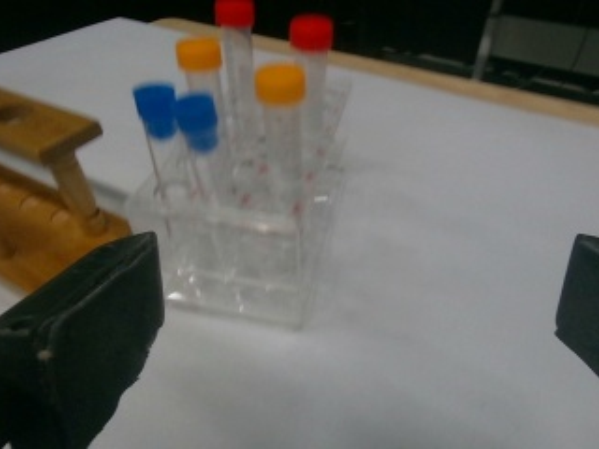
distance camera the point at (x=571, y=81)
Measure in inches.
Estimated at 71.9 in.
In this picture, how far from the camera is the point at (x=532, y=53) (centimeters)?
Close to 149.2 cm.
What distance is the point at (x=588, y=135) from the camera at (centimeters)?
36.6 cm, roughly.
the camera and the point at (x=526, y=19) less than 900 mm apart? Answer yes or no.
No.
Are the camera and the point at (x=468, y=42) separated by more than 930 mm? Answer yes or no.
Yes.
